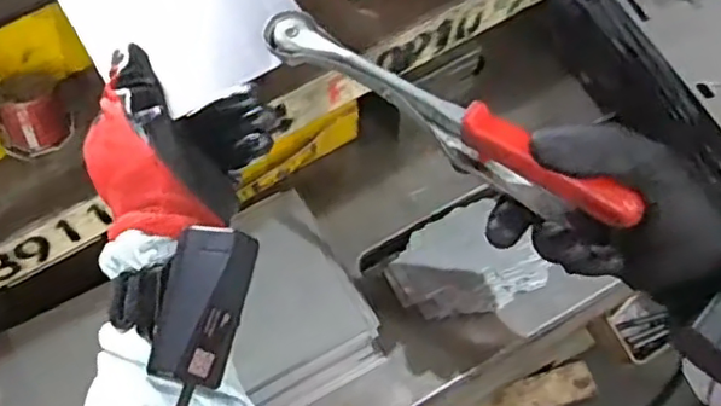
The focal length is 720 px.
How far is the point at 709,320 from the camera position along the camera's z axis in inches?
12.06

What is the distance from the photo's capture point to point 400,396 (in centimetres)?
53.9

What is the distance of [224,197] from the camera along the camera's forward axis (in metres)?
0.39

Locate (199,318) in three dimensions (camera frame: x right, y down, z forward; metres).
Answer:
(-0.070, 0.050, 0.307)

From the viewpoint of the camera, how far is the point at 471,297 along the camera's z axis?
21.88 inches

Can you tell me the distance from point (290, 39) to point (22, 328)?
0.29 metres

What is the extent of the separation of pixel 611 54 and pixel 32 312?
548 millimetres

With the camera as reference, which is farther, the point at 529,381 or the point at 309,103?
the point at 529,381

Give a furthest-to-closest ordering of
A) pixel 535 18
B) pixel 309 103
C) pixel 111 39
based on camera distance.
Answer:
pixel 535 18
pixel 309 103
pixel 111 39

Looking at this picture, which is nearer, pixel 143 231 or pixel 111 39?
pixel 143 231

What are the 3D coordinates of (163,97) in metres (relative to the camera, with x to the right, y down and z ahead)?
(-0.113, -0.060, 0.416)

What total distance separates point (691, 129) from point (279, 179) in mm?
336

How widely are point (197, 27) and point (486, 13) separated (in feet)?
0.81

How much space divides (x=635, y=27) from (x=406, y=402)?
0.36 metres

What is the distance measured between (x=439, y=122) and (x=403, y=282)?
213 millimetres

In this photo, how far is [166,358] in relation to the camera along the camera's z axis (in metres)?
0.30

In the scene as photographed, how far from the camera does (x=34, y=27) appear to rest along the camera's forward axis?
0.48 m

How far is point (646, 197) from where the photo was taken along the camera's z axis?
1.070 ft

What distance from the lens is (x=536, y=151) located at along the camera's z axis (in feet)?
1.10

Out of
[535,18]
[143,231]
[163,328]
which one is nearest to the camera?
[163,328]

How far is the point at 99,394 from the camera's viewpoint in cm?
33.4

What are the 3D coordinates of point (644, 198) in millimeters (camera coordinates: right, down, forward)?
(126, -1, 327)

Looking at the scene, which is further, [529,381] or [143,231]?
[529,381]
